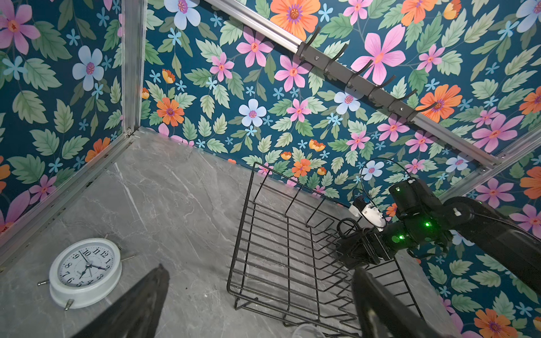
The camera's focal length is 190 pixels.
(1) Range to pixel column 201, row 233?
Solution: 45.4 centimeters
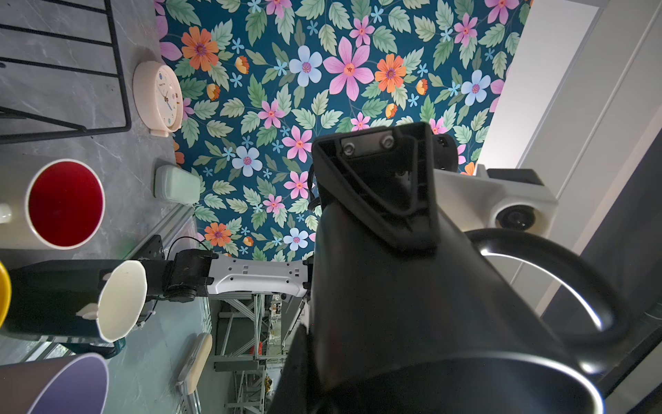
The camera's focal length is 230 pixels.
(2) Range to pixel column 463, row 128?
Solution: 73.7 centimeters
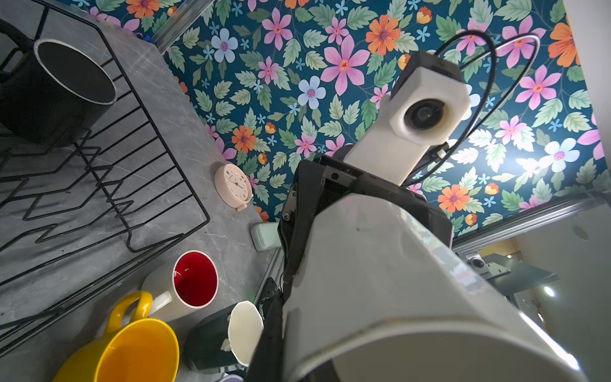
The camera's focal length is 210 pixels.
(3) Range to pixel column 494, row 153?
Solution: 62.5 centimeters
